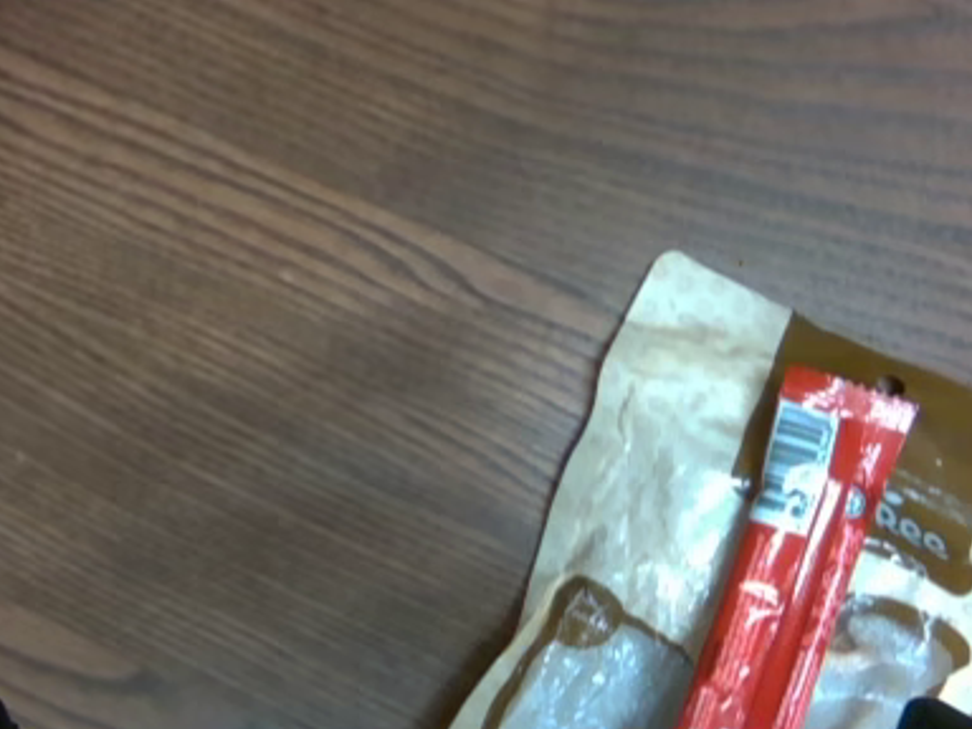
Q: Estimate the barcode's real width, not how big it looks in the image.
A: 1.5 cm.
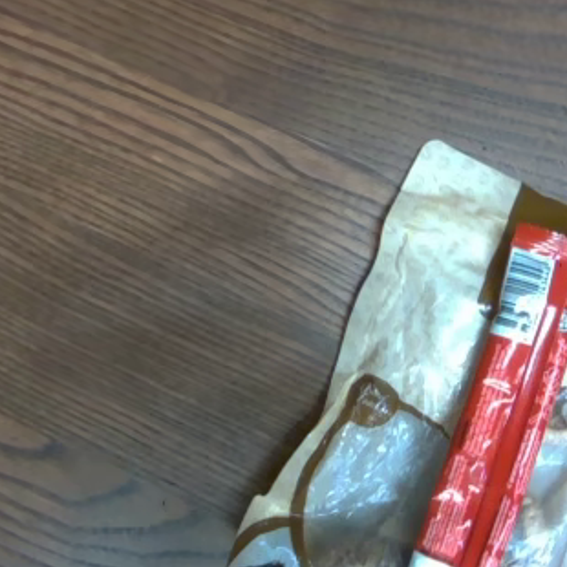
Q: Estimate the red stick pack's real width, not how big it looks in the image.
A: 2.8 cm.
